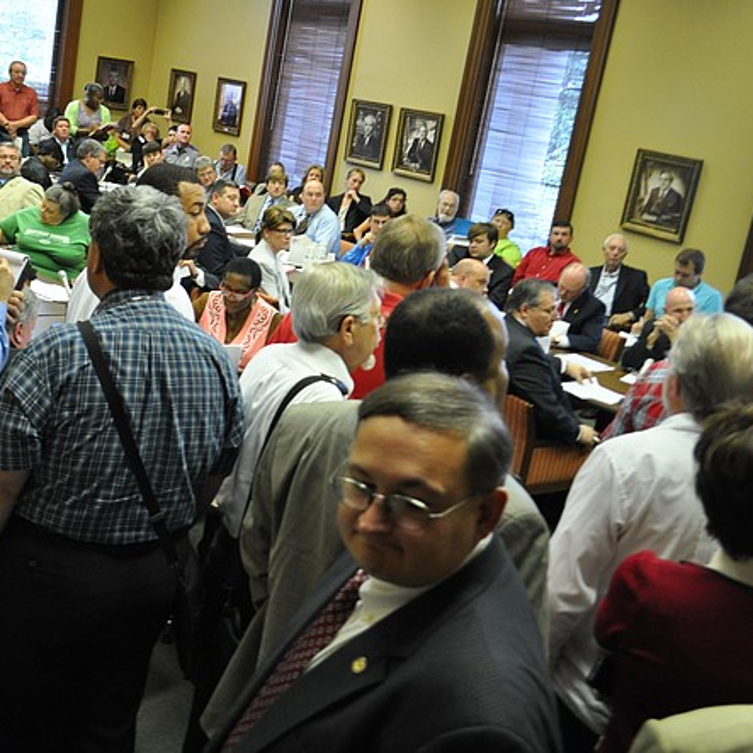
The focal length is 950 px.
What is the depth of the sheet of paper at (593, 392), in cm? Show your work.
Edge pixels: (562, 383), (621, 400)
True span ≈ 33.0 cm
Span in pixels = sqrt((621 - 562)^2 + (400 - 383)^2) = 61 px
Distance = focal length * true span / span in pixels = 950 * 33.0 / 61 = 513.9 cm
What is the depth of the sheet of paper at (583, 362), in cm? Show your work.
Edge pixels: (555, 355), (615, 368)
True span ≈ 37.7 cm
Span in pixels = sqrt((615 - 555)^2 + (368 - 355)^2) = 61 px
Distance = focal length * true span / span in pixels = 950 * 37.7 / 61 = 587.1 cm
